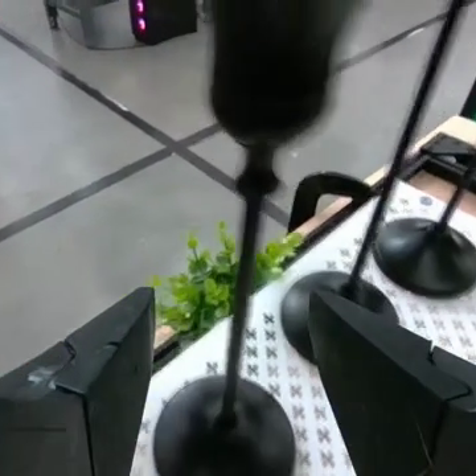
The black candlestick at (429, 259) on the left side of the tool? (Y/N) N
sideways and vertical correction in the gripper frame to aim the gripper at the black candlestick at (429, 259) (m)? right: 0.140 m and down: 0.050 m
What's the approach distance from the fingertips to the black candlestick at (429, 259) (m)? 0.160 m
